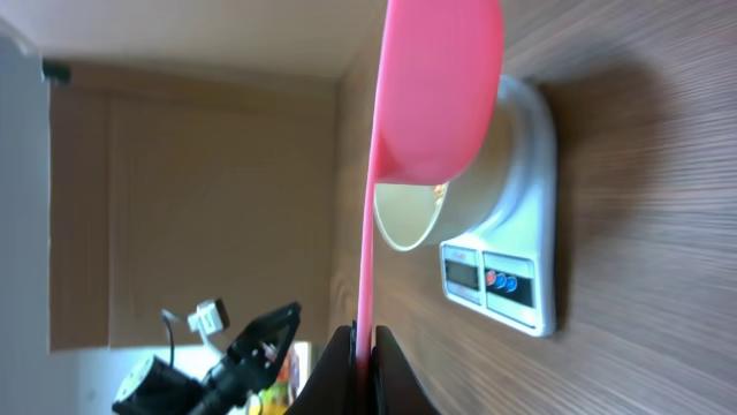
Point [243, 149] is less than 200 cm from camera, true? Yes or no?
Yes
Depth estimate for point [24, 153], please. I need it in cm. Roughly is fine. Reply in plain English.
From the viewpoint of this photo, point [24, 153] is 185 cm away.
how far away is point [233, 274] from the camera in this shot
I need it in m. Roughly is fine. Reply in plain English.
The range from the camera to point [233, 274] is 1.03 m.
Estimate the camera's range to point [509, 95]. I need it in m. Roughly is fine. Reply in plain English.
The depth of point [509, 95] is 0.30 m.
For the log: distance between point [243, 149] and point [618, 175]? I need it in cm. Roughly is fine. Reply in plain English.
Measured point to point, point [243, 149] and point [618, 175] are 95 cm apart.
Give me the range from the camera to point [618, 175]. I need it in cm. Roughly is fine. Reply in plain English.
Seen from the camera, point [618, 175] lies at a depth of 24 cm.
